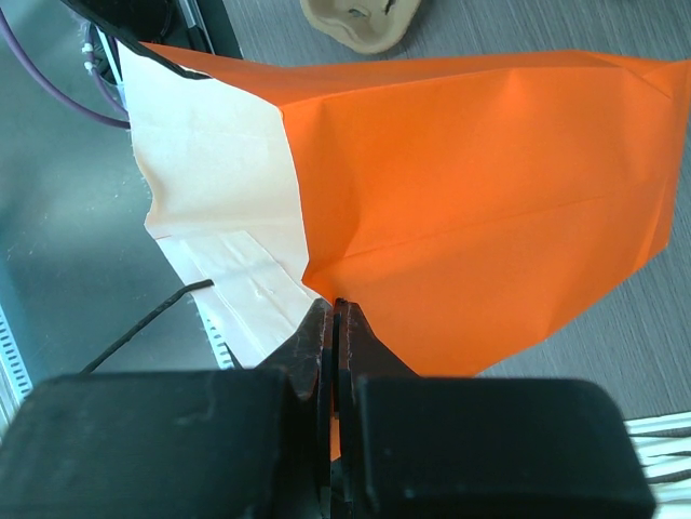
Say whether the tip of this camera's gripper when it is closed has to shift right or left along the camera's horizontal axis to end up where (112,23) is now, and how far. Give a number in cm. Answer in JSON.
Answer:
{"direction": "left", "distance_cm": 22.2}

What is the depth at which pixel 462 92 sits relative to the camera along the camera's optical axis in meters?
0.162

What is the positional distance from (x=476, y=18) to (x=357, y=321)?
14.78 inches

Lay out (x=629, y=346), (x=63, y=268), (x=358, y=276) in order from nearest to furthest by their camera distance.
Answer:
(x=358, y=276) < (x=629, y=346) < (x=63, y=268)

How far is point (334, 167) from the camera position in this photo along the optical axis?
0.141 metres

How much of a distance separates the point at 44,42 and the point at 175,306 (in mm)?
377

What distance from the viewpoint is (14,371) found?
0.636 meters

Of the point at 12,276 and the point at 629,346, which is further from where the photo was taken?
the point at 12,276

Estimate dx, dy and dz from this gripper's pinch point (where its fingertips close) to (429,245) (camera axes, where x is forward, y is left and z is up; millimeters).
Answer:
(17, -35, 23)

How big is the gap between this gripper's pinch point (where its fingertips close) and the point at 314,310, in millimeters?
22

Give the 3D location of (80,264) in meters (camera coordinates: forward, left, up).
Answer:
(0.575, 0.366, -0.007)

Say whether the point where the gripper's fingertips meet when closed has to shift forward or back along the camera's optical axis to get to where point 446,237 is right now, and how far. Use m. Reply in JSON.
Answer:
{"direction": "forward", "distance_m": 0.020}

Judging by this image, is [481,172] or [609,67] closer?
[481,172]

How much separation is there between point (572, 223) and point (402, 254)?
9.4cm

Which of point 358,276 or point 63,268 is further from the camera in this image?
point 63,268

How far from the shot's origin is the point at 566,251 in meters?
0.199

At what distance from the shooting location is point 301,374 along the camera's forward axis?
8.1cm

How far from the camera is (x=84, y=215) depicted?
22.00 inches

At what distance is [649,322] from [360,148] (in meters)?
0.370

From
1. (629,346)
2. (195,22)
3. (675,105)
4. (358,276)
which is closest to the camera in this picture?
(358,276)

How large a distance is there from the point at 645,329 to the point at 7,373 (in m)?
0.838

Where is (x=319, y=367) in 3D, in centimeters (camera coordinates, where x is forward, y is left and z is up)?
(8.6, 0.6, -2.2)

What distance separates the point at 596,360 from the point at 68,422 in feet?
1.493

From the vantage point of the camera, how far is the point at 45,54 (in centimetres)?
53.9

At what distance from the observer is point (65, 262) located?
58.3cm

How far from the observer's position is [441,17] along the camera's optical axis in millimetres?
393

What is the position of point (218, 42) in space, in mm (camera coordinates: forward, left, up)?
(468, 143, 241)
